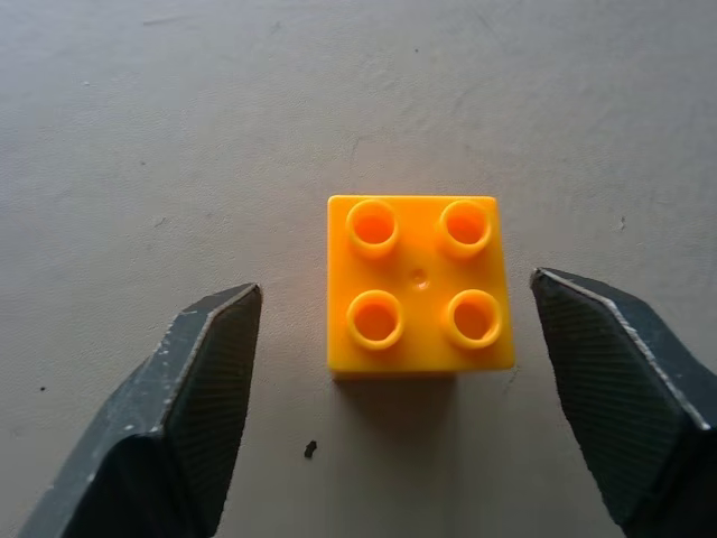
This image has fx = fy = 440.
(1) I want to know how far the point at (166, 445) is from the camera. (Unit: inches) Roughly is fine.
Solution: 2in
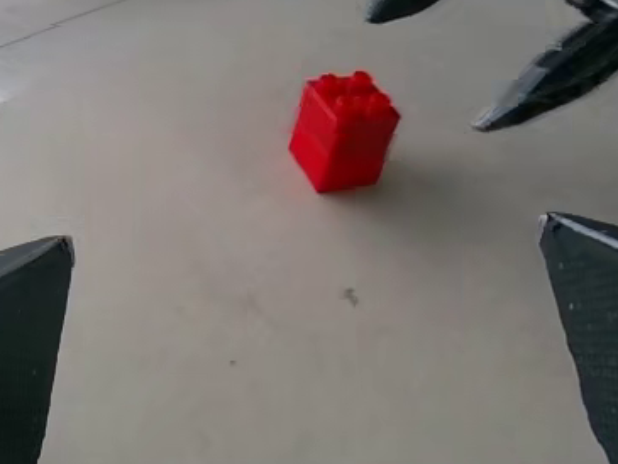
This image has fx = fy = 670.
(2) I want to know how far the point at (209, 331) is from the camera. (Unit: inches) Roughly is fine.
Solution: 9in
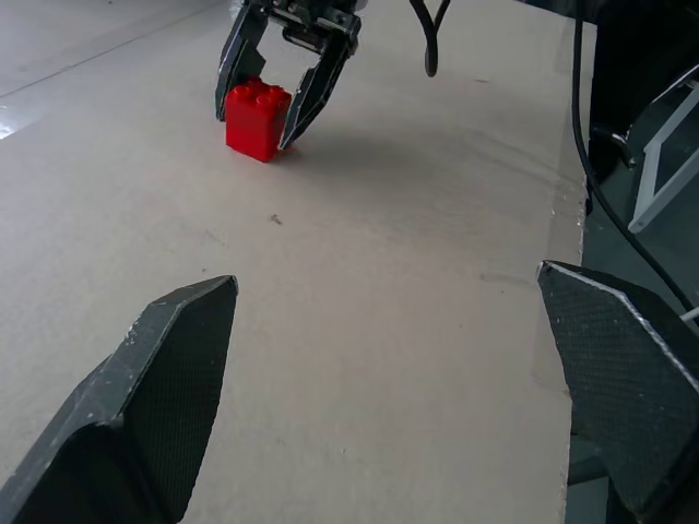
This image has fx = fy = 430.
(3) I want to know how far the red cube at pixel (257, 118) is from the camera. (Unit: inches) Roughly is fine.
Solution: 10in
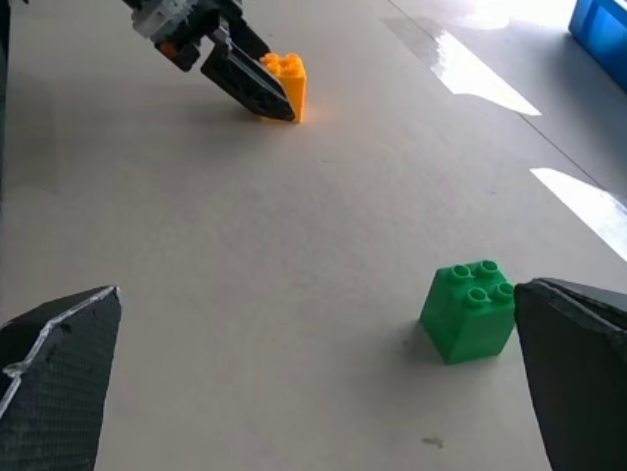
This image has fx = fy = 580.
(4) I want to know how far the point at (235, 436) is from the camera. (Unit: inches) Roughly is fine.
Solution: 10in
